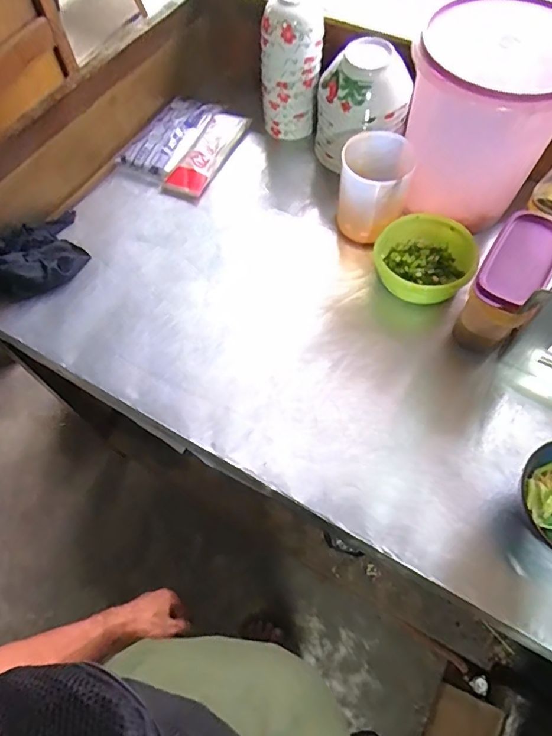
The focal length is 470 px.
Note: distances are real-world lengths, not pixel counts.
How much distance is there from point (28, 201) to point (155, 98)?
38.5 centimetres

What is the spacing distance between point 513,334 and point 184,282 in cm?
52.3

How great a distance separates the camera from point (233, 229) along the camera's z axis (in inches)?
33.95

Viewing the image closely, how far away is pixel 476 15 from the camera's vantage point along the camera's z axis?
2.159 feet

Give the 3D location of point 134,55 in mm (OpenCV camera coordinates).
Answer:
(-268, -592, 893)

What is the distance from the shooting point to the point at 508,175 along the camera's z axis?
0.720m

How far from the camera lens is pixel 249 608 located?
136.5cm

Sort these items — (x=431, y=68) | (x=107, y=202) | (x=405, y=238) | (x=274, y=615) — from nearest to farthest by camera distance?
1. (x=431, y=68)
2. (x=405, y=238)
3. (x=107, y=202)
4. (x=274, y=615)

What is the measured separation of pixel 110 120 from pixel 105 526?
44.61 inches

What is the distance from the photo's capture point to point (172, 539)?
141.8 centimetres

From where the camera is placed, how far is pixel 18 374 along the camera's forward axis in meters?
1.699

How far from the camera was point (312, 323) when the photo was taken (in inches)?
30.10

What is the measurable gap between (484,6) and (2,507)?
5.628 ft

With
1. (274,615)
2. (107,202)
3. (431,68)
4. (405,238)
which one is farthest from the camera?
(274,615)

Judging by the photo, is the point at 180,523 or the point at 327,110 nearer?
the point at 327,110

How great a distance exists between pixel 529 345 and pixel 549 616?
34.6cm

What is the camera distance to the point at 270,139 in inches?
38.61

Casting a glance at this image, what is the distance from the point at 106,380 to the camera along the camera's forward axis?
71.6 cm

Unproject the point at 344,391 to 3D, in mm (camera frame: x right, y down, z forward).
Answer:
(102, 36, 708)

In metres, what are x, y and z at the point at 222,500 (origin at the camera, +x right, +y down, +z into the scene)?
(-0.159, 0.394, 1.401)

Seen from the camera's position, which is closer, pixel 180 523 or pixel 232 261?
pixel 232 261

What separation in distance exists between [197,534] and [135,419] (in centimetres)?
78.7

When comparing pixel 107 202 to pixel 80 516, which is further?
pixel 80 516
